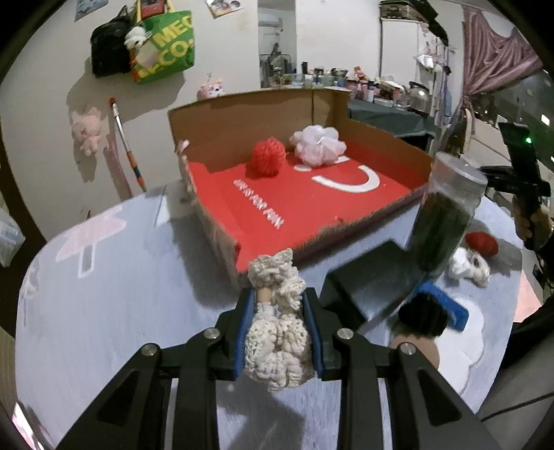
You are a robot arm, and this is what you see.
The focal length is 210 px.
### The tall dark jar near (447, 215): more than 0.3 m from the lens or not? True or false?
false

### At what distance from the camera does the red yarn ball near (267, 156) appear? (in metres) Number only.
0.312

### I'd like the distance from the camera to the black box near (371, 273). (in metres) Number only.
0.126

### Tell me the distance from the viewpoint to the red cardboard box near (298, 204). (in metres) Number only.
0.280

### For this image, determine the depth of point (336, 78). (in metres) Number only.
1.186

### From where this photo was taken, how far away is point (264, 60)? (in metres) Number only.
0.995

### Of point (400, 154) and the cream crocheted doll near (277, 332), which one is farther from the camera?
point (400, 154)

